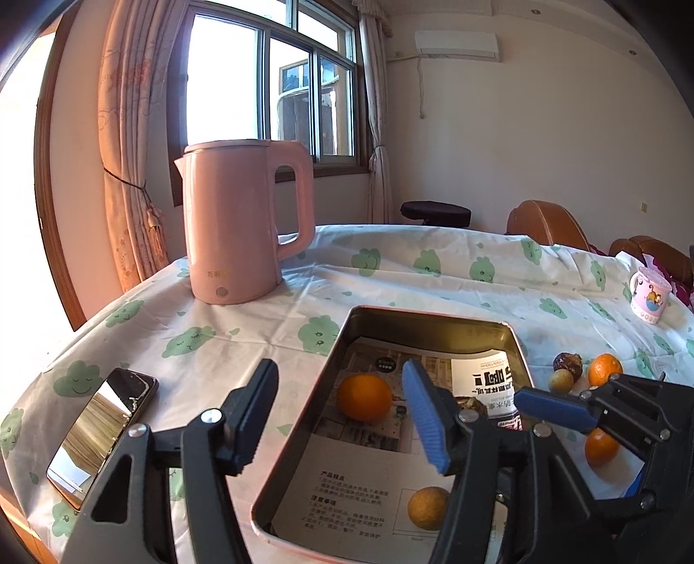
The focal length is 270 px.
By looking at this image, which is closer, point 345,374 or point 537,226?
point 345,374

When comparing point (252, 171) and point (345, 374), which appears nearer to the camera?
point (345, 374)

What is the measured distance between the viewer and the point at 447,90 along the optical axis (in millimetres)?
1743

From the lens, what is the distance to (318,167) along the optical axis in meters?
1.613

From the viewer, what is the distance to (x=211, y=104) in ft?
2.935

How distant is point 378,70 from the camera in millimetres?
1642

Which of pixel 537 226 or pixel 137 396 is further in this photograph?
pixel 537 226

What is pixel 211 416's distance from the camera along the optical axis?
73mm

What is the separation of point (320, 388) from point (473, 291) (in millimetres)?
283

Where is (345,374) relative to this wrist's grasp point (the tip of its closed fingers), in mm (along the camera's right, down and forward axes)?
(5, 32, 91)

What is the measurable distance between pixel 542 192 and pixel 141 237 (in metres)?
2.813

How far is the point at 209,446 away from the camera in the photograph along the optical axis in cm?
6.0

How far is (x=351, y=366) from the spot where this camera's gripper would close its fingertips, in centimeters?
10.2

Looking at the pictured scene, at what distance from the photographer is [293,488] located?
13.0 cm

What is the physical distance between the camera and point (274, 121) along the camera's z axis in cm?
128.7

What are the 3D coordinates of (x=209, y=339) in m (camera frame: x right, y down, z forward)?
(-0.144, 0.047, 0.266)

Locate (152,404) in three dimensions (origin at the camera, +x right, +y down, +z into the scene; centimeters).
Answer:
(-16.6, 9.6, 17.9)

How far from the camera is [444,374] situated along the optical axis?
0.215 meters

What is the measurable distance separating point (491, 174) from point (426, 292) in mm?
2317

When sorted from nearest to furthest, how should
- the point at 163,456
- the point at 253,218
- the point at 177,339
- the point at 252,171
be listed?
1. the point at 163,456
2. the point at 177,339
3. the point at 252,171
4. the point at 253,218

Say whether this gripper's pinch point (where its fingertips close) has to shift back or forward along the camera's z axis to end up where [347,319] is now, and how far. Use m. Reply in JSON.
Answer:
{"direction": "forward", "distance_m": 0.088}

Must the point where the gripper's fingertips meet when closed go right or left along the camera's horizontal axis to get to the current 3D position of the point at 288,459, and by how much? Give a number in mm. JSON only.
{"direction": "left", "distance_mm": 27}

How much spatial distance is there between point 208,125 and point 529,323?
4.449 feet

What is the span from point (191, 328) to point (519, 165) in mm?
2620

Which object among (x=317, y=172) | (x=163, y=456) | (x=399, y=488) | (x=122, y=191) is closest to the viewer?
(x=163, y=456)

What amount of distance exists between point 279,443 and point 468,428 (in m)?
0.138

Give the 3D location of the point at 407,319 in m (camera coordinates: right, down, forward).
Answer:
(0.061, 0.020, 0.233)
